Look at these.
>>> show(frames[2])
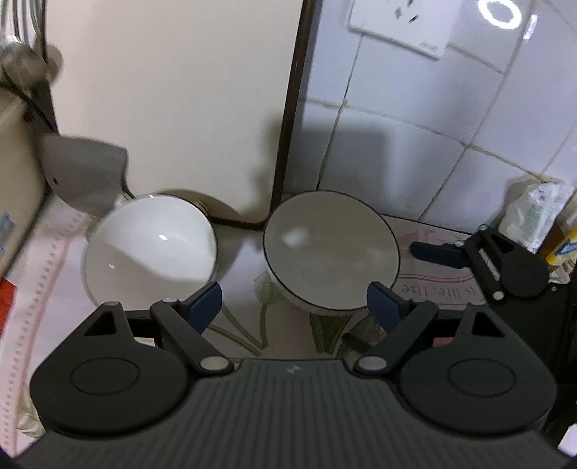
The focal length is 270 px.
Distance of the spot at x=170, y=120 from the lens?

208 millimetres

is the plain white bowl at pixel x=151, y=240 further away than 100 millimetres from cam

yes

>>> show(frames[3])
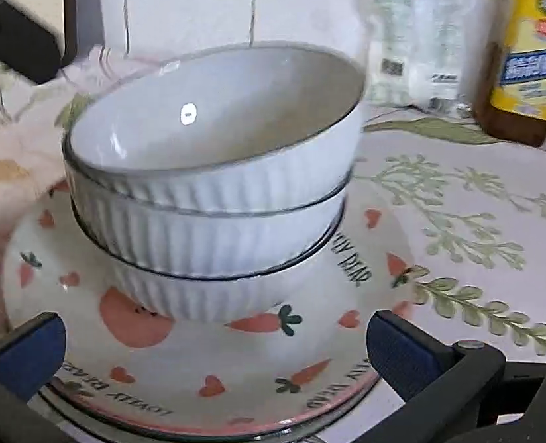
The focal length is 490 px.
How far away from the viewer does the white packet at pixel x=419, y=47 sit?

437 millimetres

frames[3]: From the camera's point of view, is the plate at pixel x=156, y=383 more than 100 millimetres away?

yes

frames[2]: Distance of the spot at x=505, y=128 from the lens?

215 millimetres

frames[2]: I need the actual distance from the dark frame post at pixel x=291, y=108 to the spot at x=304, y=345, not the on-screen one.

198 millimetres

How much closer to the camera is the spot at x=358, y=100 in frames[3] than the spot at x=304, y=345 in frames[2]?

52 millimetres

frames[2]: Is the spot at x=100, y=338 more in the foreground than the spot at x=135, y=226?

yes

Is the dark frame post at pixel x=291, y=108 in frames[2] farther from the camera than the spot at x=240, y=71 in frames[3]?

no

